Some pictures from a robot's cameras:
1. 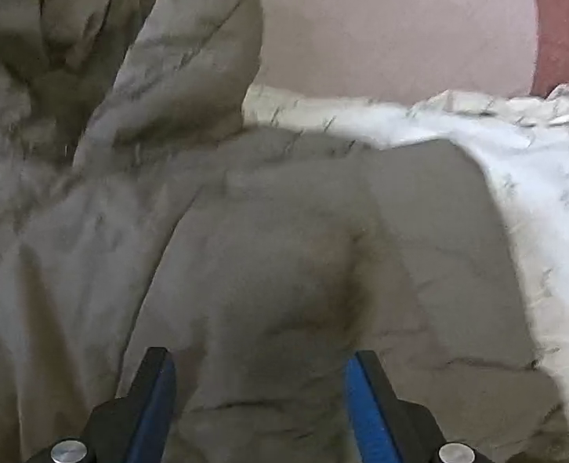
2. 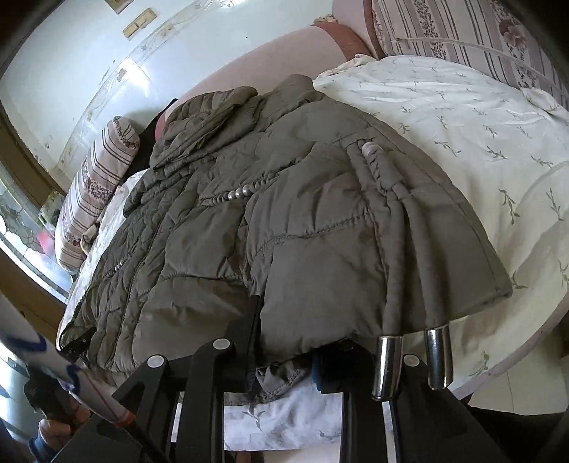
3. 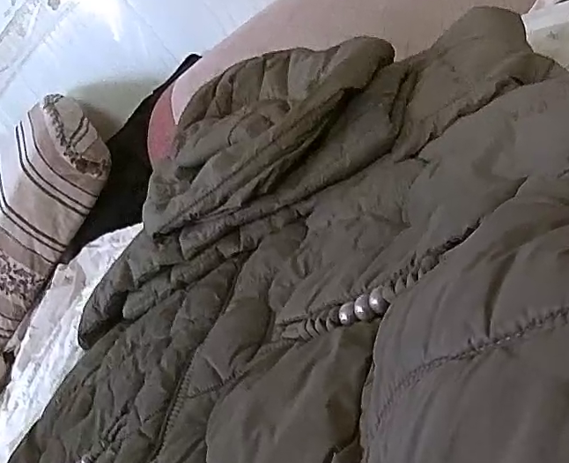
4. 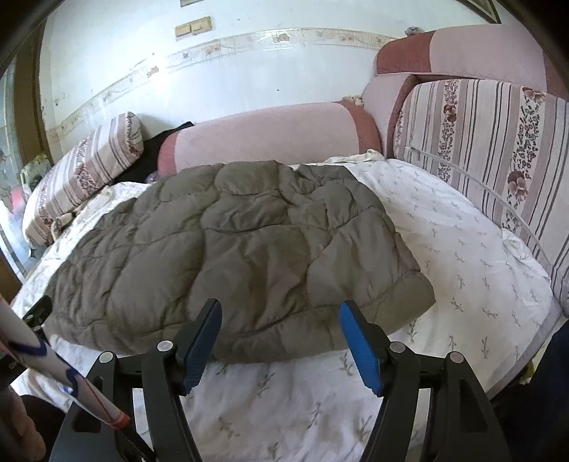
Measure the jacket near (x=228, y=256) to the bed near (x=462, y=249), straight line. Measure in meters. 0.365 m.
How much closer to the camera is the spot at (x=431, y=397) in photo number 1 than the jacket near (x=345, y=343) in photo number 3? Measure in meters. 0.050 m.
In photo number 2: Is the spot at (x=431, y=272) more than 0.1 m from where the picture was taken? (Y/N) N.
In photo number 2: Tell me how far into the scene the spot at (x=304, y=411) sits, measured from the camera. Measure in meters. 0.089 m.
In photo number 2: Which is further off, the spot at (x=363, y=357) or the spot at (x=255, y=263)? The spot at (x=255, y=263).
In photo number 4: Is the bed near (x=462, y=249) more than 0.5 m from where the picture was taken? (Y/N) N.
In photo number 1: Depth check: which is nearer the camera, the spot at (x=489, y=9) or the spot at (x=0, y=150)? The spot at (x=0, y=150).
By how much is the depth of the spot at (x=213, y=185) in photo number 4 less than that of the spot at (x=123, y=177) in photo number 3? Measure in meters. 0.672 m.
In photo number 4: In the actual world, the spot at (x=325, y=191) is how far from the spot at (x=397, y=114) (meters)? 0.615 m.
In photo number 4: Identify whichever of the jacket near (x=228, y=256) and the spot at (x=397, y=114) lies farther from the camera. The spot at (x=397, y=114).
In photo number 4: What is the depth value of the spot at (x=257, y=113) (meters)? 0.694 m.
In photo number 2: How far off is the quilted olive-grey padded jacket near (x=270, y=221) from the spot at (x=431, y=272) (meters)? 0.095 m.
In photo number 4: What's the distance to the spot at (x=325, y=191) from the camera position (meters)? 0.289 m.
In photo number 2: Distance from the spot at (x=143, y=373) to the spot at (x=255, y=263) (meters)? 0.090 m.
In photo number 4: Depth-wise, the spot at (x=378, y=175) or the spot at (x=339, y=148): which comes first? The spot at (x=378, y=175).
